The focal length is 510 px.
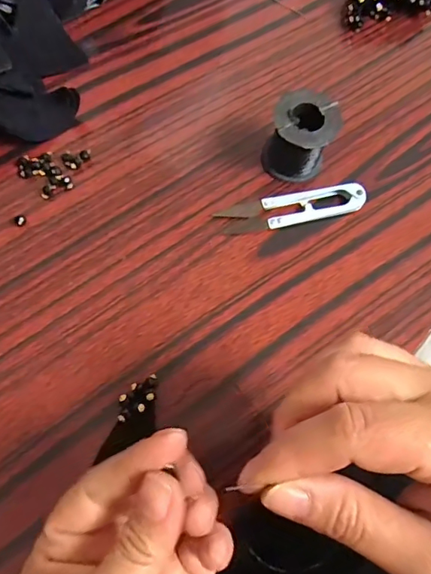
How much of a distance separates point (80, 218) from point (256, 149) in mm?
132

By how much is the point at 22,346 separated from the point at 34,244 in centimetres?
6.6

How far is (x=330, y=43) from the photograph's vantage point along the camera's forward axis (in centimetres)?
40.3

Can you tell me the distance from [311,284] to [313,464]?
17.8 cm

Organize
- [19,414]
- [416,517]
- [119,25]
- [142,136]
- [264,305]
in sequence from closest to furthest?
[416,517], [19,414], [264,305], [142,136], [119,25]

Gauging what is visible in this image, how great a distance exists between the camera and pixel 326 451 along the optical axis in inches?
6.33

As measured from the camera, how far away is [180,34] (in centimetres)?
39.7

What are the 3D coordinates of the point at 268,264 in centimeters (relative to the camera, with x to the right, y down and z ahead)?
(3.4, -1.5, 33.1)

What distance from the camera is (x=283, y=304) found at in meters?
0.323

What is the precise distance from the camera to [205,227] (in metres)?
0.338

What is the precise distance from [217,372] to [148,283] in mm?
72

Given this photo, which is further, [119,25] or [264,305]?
[119,25]

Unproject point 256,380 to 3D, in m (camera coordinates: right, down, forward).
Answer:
(0.024, 0.055, 0.297)

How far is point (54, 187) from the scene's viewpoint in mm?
342

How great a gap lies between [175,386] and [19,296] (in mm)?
111

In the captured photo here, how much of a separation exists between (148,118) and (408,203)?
0.195 metres

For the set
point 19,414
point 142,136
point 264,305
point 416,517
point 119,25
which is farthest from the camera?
point 119,25

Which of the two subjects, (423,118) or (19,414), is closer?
(19,414)

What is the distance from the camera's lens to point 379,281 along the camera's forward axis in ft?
1.086

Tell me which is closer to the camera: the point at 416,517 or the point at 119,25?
the point at 416,517

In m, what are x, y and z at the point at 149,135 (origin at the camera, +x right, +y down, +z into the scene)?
(-0.047, -0.107, 0.362)

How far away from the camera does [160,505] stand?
0.177m

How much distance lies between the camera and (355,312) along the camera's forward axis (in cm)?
32.2
